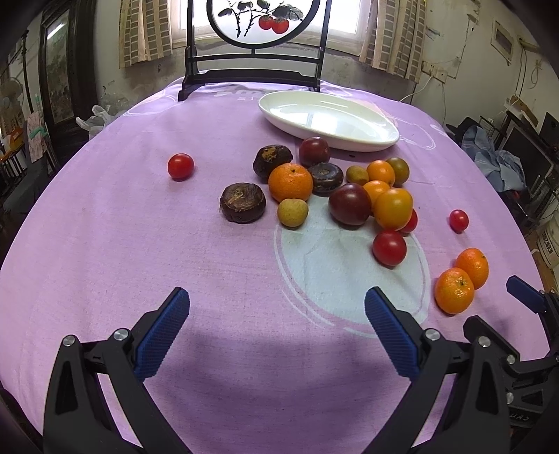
**Question:** What's the distance from my viewpoint to pixel (229, 402)? Use a full sentence.
**Answer:** Seen from the camera, pixel (229, 402) lies at a depth of 100 millimeters.

**Question:** Does pixel (253, 236) lie farther from the camera than pixel (292, 286)?
**Answer:** Yes

**Question:** Give me the range from the camera to pixel (435, 250). Use a full sentence.
**Answer:** The camera depth at pixel (435, 250) is 192 millimeters.

**Question:** pixel (357, 133) further than 200 millimeters from cam
**Answer:** Yes

**Question:** Along the viewing direction, how far away is pixel (276, 250)? Use a full sentence.
**Answer:** Measured from the camera, pixel (276, 250) is 178 millimeters away.

**Question:** How far away from the viewer does pixel (387, 221) sit? Use a full sentence.
**Answer:** Measured from the camera, pixel (387, 221) is 172 millimeters away.

